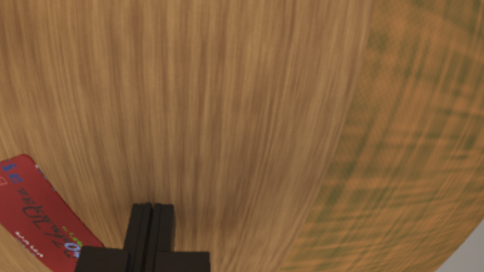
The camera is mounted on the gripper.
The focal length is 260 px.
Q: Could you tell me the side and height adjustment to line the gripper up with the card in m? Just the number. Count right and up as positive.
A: (-0.054, -0.007)
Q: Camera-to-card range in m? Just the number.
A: 0.089
